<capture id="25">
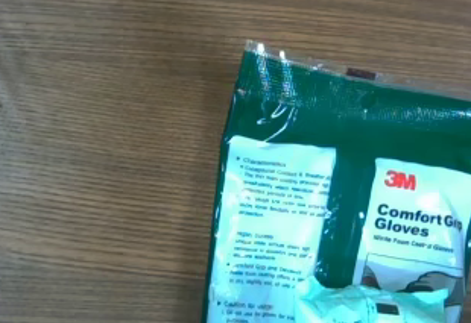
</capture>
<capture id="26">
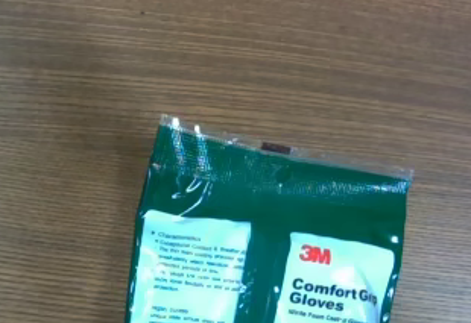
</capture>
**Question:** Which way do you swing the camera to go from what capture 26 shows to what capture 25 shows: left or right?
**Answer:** left

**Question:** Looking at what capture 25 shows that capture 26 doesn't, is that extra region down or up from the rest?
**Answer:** down

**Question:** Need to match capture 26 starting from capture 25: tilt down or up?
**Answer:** up

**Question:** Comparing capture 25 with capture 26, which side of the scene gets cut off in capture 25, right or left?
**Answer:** right

